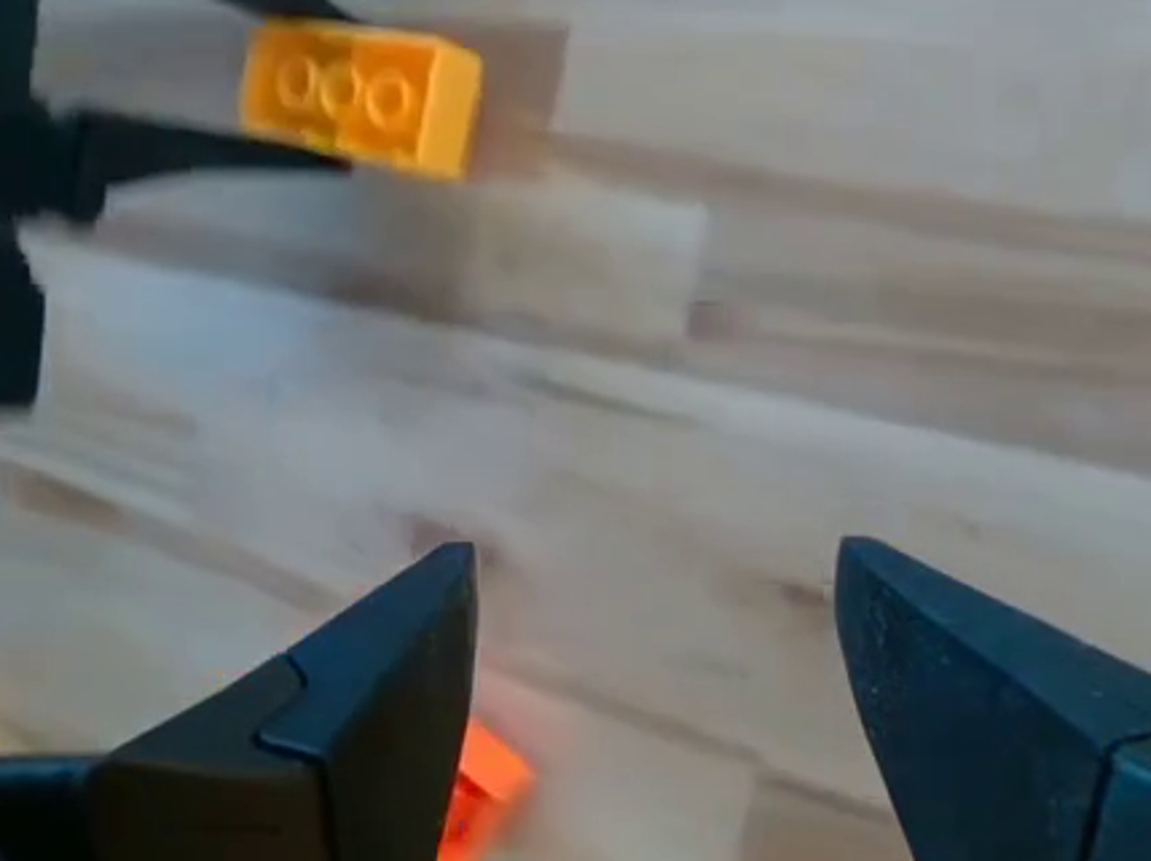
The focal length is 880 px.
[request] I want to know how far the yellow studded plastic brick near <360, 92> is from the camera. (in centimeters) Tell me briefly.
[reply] Approximately 22.1 cm.
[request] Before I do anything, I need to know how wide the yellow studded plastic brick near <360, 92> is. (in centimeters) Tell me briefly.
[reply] I'd say 3.2 cm.
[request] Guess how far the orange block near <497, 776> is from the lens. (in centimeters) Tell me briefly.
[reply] Looks like 24.1 cm.
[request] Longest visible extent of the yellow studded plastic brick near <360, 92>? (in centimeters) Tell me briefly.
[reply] close to 6.1 cm
